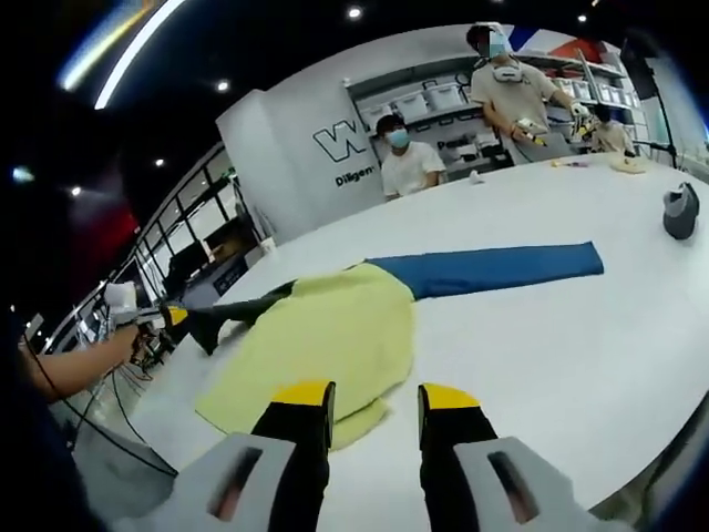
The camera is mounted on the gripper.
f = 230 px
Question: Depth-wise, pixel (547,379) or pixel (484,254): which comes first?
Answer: pixel (547,379)

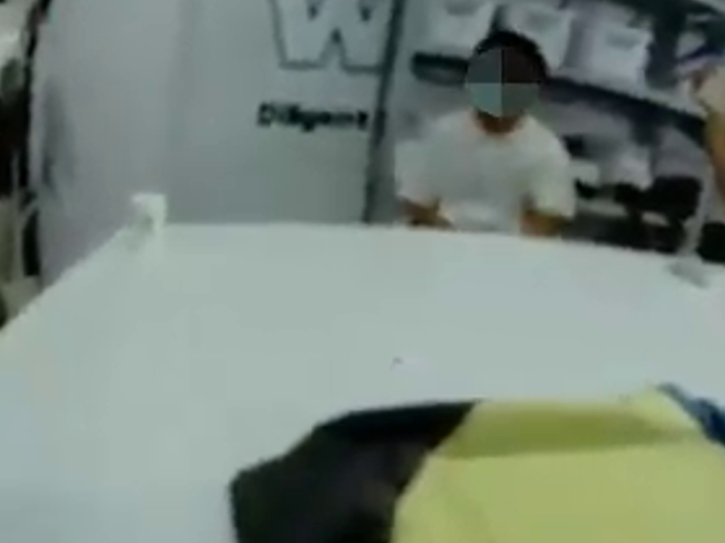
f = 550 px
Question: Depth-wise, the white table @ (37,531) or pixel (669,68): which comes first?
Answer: the white table @ (37,531)

